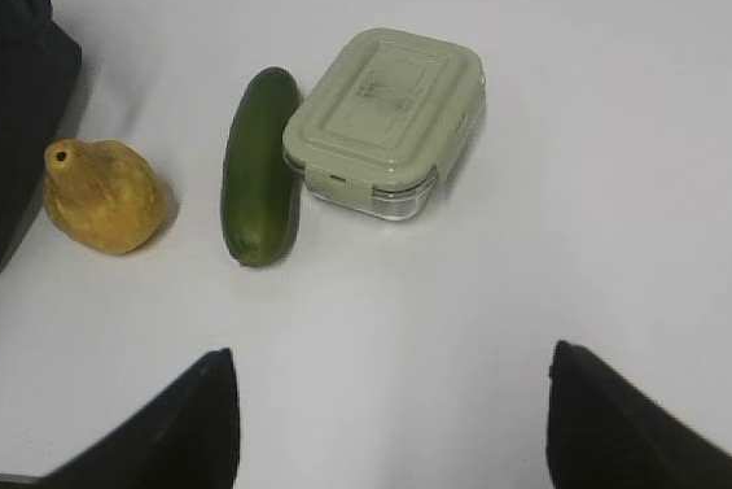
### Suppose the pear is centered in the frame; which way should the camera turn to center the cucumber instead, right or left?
right

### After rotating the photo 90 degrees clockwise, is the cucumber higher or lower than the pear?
lower

